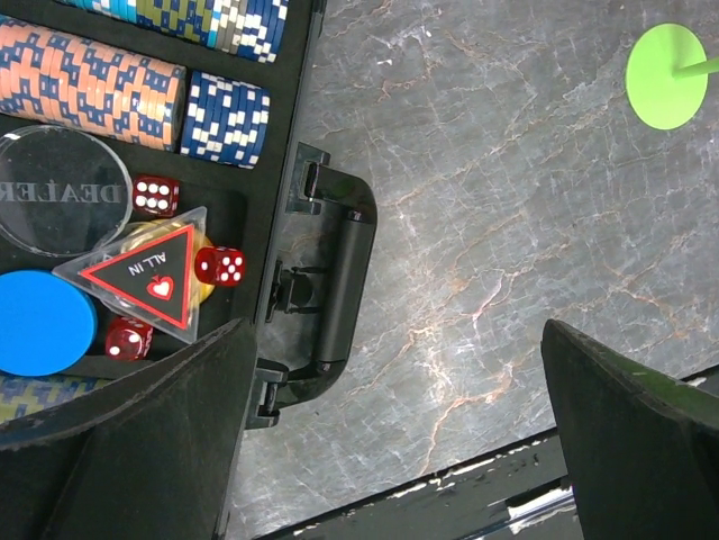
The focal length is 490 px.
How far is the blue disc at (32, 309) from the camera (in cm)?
23.1
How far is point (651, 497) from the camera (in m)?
0.084
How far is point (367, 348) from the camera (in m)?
0.329
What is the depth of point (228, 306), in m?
0.254
